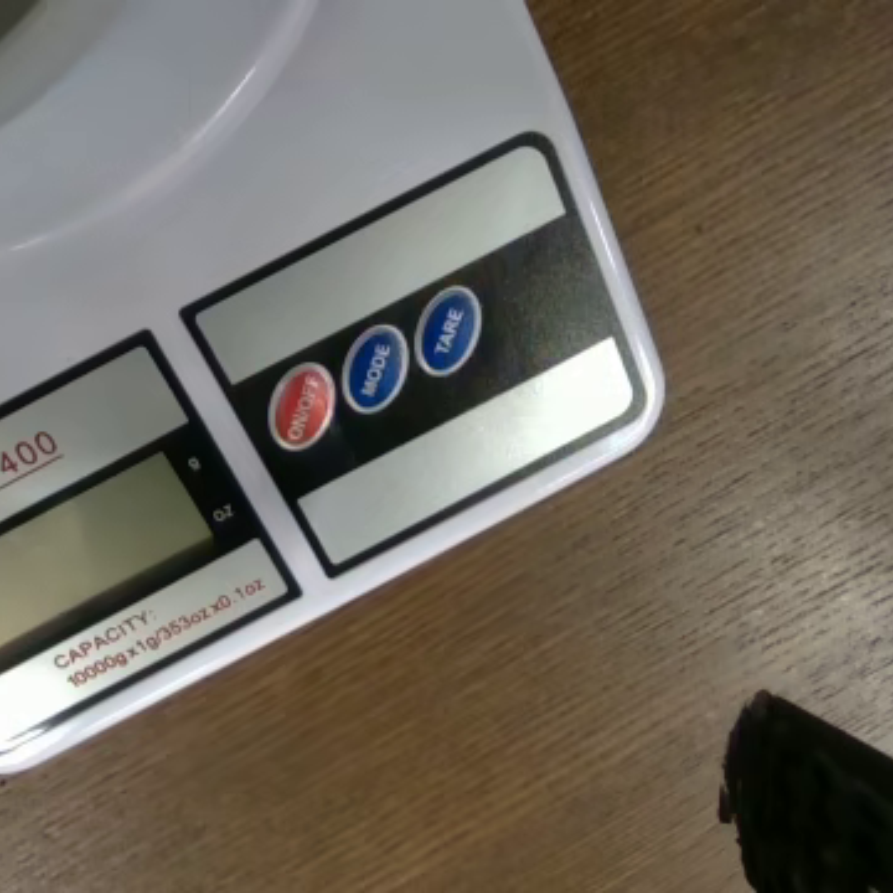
Operator: What movement along the gripper's own three axes takes its tips to the red button? [inches] Digits only. Count left and up and forward as positive.
Robot: (0, 1, 2)
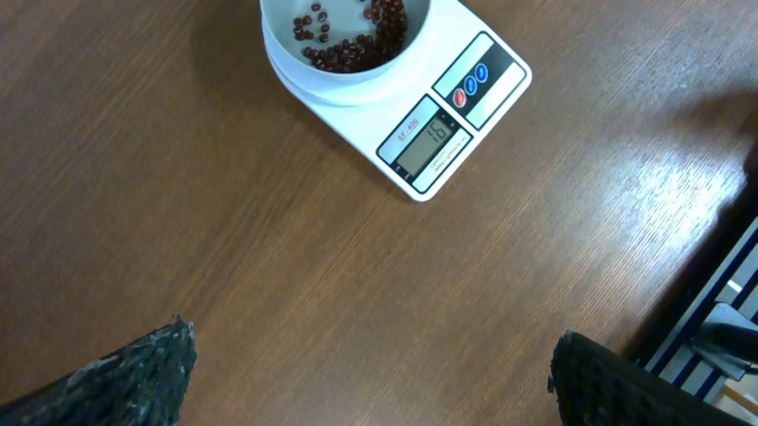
Operator: What movement along the gripper's own three axes takes its tips to the scale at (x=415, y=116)? [inches] Digits only. Use signs: + is left and up and forward.
Robot: (-1, 0, 10)
